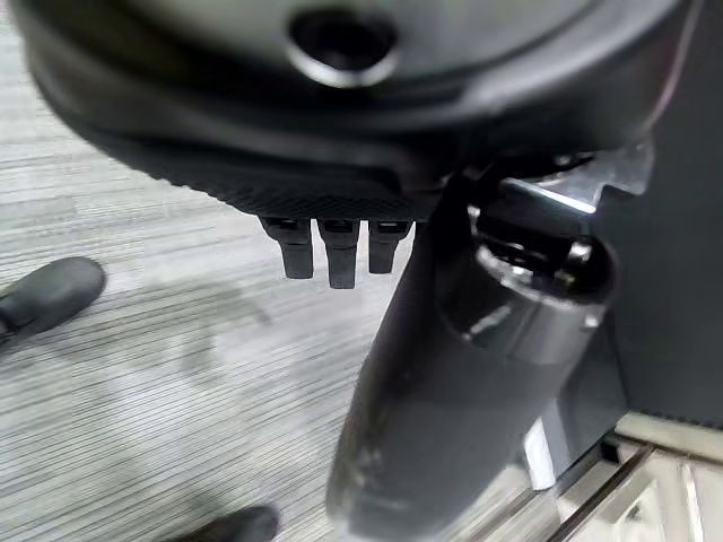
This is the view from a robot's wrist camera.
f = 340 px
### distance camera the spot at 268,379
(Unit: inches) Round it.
It's 23 in away.

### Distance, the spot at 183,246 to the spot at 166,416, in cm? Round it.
Estimated: 25 cm.

